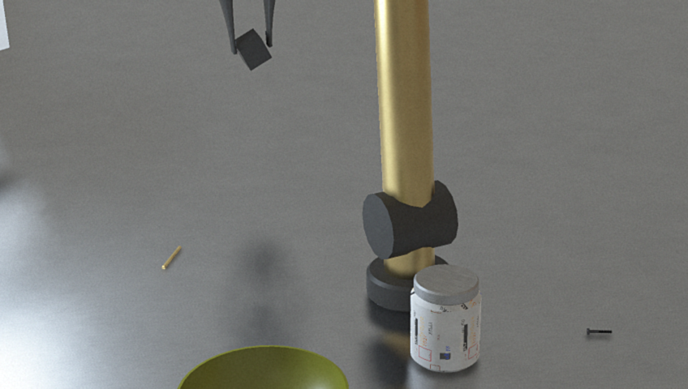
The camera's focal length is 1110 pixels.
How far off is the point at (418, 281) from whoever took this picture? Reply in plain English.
It's 1.22 metres away.

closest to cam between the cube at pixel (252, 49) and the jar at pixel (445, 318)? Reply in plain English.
The jar, it seems.

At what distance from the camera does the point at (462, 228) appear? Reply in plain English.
Close to 1.58 metres.

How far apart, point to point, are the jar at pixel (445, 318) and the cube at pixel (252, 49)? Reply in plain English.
Approximately 0.69 metres.

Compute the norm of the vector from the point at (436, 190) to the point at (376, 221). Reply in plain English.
It comes to 0.08 metres.

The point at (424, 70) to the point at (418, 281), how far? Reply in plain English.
~0.25 metres

